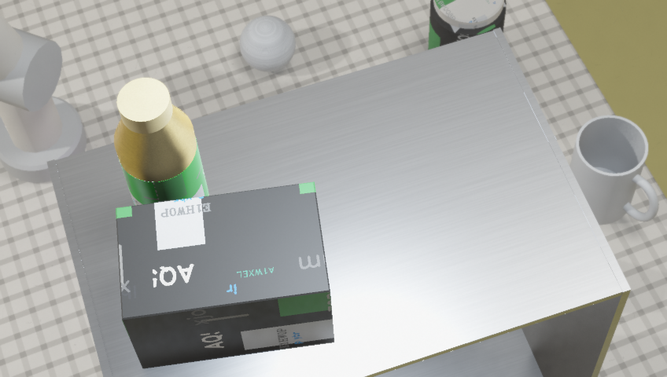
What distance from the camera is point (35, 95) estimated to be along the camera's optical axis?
4.522ft

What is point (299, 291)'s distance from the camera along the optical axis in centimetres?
74.2

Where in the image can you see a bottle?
(156, 145)

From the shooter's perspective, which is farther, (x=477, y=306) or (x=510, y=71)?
(x=510, y=71)

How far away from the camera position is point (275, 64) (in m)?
1.536

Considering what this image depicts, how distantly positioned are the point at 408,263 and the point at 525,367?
0.958ft

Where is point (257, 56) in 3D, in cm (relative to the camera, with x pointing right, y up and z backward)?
(-8.9, 15.4, -152.9)

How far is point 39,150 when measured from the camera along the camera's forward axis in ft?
4.875

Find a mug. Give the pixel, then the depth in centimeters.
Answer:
(612, 155), 146.1 centimeters

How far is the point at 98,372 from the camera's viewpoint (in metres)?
1.390

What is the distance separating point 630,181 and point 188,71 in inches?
21.40

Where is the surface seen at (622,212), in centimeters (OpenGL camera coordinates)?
(32.0, -2.7, -144.7)

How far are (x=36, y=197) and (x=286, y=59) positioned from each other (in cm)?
33.1

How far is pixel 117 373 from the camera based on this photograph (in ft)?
2.629

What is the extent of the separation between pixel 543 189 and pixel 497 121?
0.060m

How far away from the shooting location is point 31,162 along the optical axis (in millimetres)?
1481

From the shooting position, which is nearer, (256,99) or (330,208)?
(330,208)

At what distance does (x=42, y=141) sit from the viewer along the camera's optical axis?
1473 mm

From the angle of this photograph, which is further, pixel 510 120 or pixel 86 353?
pixel 86 353
